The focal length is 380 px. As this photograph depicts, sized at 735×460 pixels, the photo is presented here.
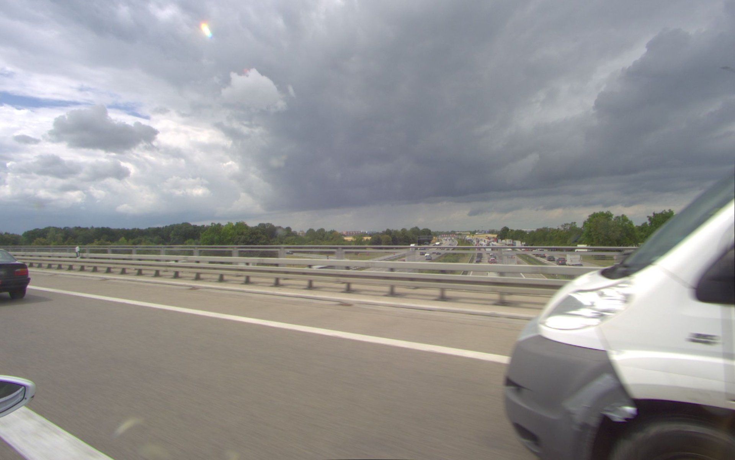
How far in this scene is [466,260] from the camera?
9.35 m

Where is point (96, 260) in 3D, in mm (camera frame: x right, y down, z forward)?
(-12488, 1011, 17281)

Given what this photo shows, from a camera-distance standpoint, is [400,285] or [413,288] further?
[413,288]

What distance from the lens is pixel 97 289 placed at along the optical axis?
1150 centimetres

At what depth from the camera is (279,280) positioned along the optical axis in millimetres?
11551

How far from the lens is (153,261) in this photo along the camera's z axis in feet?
48.0

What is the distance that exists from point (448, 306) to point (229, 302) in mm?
5199

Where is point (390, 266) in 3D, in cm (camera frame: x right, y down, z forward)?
(55, 69, 931)

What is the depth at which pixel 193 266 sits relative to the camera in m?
13.4

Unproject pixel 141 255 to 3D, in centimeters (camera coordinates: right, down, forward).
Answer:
(-940, 72, 1555)

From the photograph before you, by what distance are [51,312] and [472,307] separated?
8.87m

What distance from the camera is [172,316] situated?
293 inches

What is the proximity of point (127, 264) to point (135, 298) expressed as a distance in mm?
7226

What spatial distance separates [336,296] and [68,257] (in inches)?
666

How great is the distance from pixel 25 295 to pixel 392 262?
9540 mm

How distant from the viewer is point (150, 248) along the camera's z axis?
56.2ft

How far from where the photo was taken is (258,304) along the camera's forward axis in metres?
8.86

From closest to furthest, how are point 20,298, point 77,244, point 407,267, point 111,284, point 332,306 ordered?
point 332,306 < point 407,267 < point 20,298 < point 111,284 < point 77,244

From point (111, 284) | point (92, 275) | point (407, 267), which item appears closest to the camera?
point (407, 267)

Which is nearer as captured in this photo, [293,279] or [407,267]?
[407,267]

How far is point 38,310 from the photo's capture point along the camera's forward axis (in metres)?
8.12

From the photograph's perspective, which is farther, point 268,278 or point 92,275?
point 92,275

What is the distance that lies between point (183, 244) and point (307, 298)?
8.75 metres
